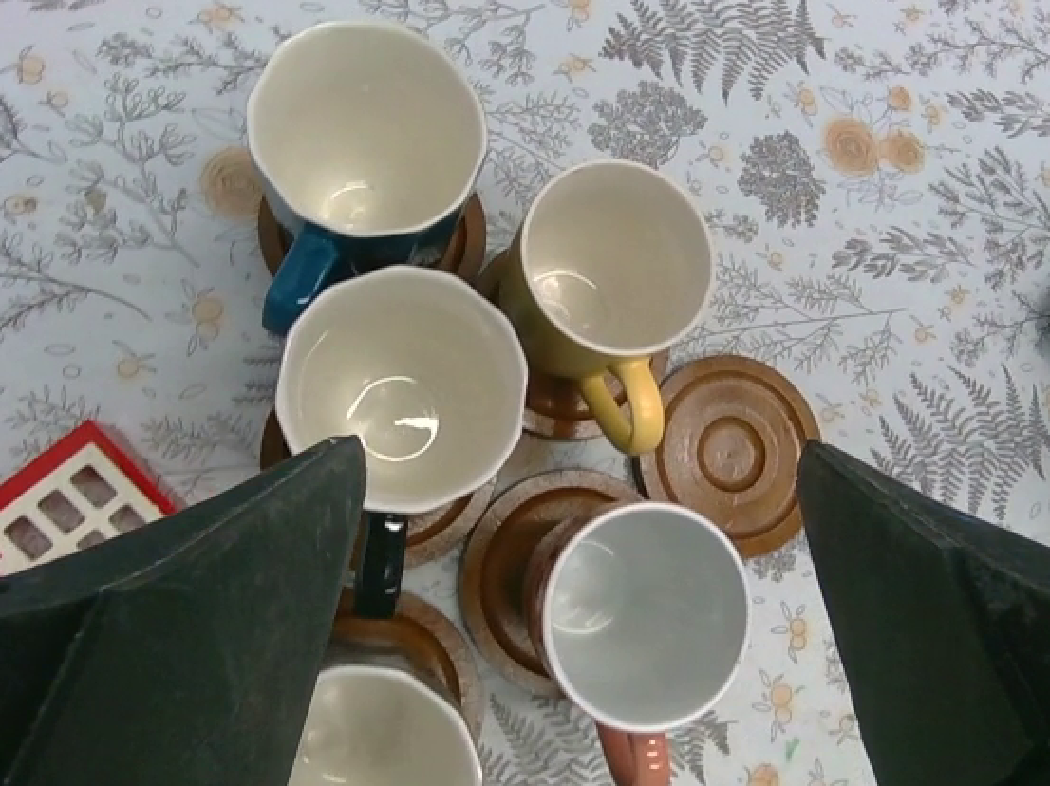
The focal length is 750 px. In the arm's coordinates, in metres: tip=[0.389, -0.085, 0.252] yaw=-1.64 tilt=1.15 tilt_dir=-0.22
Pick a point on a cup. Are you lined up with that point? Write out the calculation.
Cup: at (610, 257)
Where the gripper would land if lowered vertically: (447, 513)
Gap right in the image ≈ 0.060 m
Gap up in the image ≈ 0.113 m
Image right, in the arm's axes = (cos(yaw), sin(yaw)) = (cos(-1.64), sin(-1.64)) = (-0.069, -0.998)
Image up, in the arm's axes = (-sin(yaw), cos(yaw)) = (0.998, -0.069)
Move = gap right × image right + gap up × image up = 0.060 × (-0.069, -0.998) + 0.113 × (0.998, -0.069) = (0.109, -0.068) m
New position = tip + move = (0.389, -0.085) + (0.109, -0.068) = (0.498, -0.153) m
Distance to move = √(0.109² + (-0.068)²) = 0.128 m
Lined up (within 0.02 m)? 0.128 ≥ 0.02, so no
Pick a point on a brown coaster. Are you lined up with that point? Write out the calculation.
Brown coaster: at (542, 502)
Where the gripper would land if lowered vertically: (447, 513)
Gap right in the image ≈ 0.046 m
Gap up in the image ≈ 0.007 m
Image right, in the arm's axes = (cos(yaw), sin(yaw)) = (cos(-1.64), sin(-1.64)) = (-0.069, -0.998)
Image up, in the arm's axes = (-sin(yaw), cos(yaw)) = (0.998, -0.069)
Move = gap right × image right + gap up × image up = 0.046 × (-0.069, -0.998) + 0.007 × (0.998, -0.069) = (0.004, -0.046) m
New position = tip + move = (0.389, -0.085) + (0.004, -0.046) = (0.393, -0.131) m
Distance to move = √(0.004² + (-0.046)²) = 0.046 m
Lined up (within 0.02 m)? 0.046 ≥ 0.02, so no
